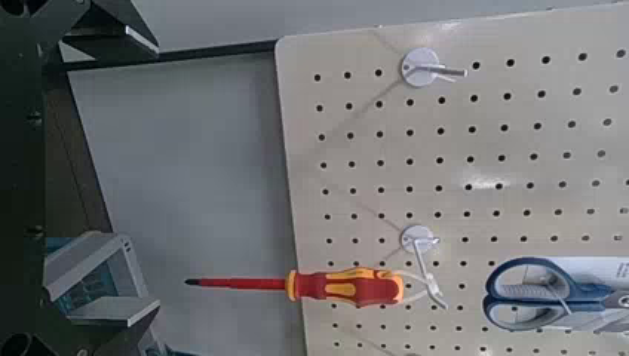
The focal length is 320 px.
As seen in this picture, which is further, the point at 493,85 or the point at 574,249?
the point at 574,249

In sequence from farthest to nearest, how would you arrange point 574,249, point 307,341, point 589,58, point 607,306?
1. point 307,341
2. point 574,249
3. point 589,58
4. point 607,306

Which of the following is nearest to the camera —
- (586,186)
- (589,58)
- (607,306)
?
(607,306)

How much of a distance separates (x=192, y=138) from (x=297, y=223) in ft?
0.514

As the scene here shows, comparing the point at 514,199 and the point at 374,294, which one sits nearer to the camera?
the point at 374,294

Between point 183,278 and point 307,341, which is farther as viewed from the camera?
point 183,278

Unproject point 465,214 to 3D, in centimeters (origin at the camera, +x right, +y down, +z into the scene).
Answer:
(15.3, 3.4, 33.0)

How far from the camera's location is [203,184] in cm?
38.9

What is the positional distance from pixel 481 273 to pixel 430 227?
0.257ft

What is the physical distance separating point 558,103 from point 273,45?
268 mm

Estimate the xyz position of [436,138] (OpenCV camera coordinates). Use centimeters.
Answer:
(11.6, -4.2, 31.1)

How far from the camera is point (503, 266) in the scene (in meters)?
0.247

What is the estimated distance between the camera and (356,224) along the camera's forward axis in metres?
0.349

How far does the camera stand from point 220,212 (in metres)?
0.398

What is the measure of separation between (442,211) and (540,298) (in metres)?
0.112

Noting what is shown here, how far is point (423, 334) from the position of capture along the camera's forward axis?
0.382m

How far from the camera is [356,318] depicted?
0.386 metres

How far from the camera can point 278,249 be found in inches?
15.89

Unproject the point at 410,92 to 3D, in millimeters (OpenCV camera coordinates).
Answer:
(88, -84, 302)

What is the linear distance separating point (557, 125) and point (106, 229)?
0.529 meters

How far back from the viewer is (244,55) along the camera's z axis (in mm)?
337

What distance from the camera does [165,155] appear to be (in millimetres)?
384

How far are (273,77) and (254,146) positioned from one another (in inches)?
3.08
